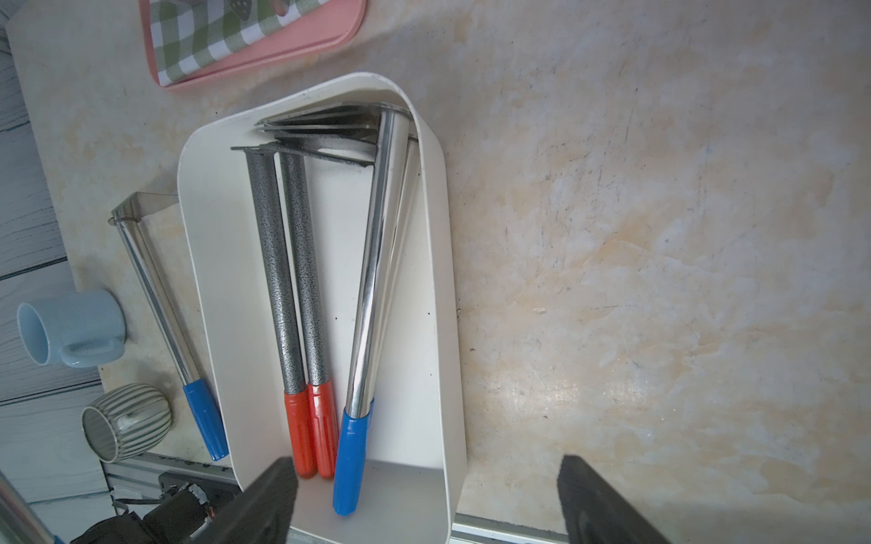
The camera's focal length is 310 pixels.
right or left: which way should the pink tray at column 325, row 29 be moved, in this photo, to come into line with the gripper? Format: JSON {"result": "right"}
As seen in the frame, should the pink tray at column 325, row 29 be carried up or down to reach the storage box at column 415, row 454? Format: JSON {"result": "down"}
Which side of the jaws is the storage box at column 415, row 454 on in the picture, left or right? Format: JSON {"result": "left"}
